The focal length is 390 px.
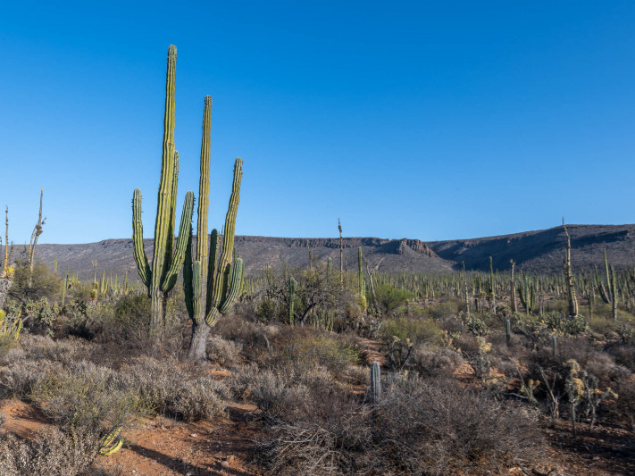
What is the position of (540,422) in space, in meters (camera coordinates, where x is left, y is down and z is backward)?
(-3.76, 3.11, -6.59)

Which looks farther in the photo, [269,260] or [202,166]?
[269,260]

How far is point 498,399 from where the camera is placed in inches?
306

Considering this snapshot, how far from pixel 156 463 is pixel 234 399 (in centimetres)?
291

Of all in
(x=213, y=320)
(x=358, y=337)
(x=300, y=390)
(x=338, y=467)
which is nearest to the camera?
(x=338, y=467)

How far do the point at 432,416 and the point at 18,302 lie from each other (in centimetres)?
1960

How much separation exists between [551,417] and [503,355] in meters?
5.53

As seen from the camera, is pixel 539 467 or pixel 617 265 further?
pixel 617 265

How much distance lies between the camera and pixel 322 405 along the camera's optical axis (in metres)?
5.11

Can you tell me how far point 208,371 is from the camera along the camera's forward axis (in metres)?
9.30

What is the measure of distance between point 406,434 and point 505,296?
3453cm

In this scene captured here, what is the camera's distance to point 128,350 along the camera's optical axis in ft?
32.1

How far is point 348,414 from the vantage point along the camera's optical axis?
16.2 ft

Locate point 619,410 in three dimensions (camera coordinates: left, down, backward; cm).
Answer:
(-550, 314, -713)

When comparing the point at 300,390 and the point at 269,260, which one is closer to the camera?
the point at 300,390

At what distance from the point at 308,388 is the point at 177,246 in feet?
19.4

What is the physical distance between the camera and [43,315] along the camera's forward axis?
42.9 feet

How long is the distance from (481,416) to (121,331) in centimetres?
1003

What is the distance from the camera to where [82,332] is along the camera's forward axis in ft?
42.8

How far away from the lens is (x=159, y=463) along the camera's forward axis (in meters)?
4.87

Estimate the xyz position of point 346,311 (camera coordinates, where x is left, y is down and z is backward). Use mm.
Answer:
(-1178, 3031, -16240)

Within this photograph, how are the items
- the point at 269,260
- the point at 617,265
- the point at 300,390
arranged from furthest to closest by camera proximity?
the point at 269,260
the point at 617,265
the point at 300,390

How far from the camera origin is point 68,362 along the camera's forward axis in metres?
8.39
